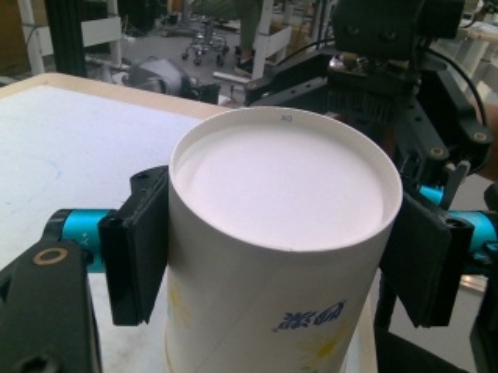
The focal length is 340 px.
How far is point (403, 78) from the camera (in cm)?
17.5
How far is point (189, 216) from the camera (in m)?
0.078
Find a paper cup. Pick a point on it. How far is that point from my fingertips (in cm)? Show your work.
Where the fingertips would meet: at (270, 205), depth ≈ 11.2 cm
Paper cup: at (286, 188), depth ≈ 8.7 cm
Forward = object depth − fingertip depth = 8.7 − 11.2 = -2.5 cm
Right of the fingertips ≈ 0.2 cm
Down from the fingertips ≈ -0.6 cm
Distance = √(forward² + right² + down²) = √((-2.5)² + 0.2² + (-0.6)²) = 2.6 cm
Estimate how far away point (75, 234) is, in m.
0.080
